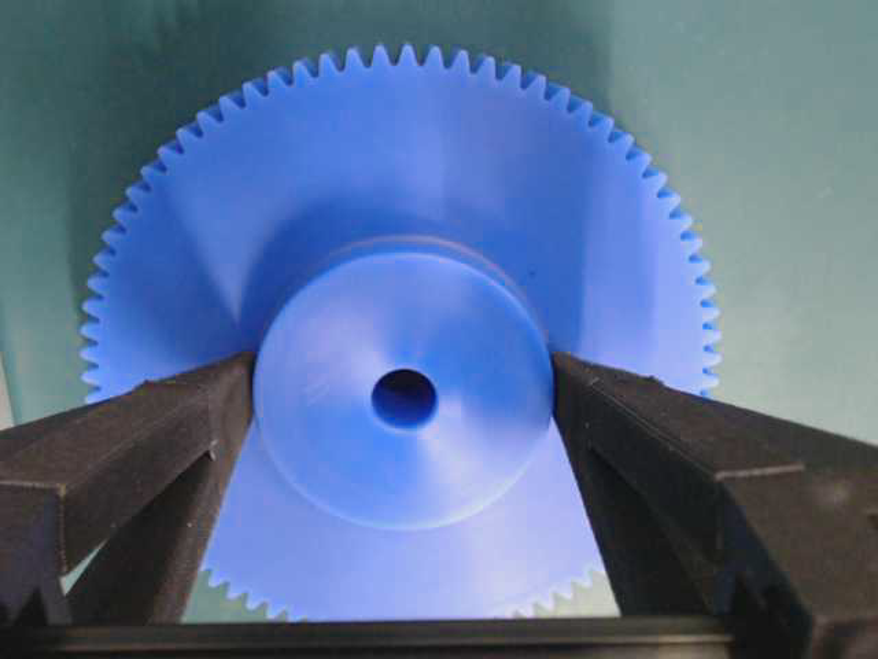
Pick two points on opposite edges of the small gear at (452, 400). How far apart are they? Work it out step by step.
Physical span ≈ 12.6 cm
Opposite edges: (243, 88), (572, 579)
Span in the image = √((572 − 243)² + (579 − 88)²) = 591 px
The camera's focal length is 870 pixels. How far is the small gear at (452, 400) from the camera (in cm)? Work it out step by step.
Distance = focal length × physical span / span in the image = 870 × 12.6 / 591 = 18.5 cm
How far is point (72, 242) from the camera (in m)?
0.184
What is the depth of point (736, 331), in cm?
19.4
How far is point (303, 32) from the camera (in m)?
0.172
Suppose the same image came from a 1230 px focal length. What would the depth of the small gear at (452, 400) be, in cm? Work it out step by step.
Distance = focal length × physical span / span in the image = 1230 × 12.6 / 591 = 26.2 cm
